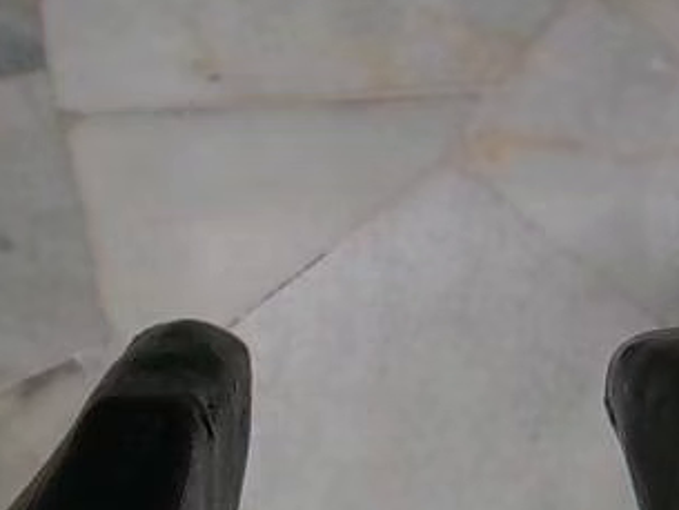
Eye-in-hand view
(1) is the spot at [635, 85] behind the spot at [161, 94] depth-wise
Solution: no
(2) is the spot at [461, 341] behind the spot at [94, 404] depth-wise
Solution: yes
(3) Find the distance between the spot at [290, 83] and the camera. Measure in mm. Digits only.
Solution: 696
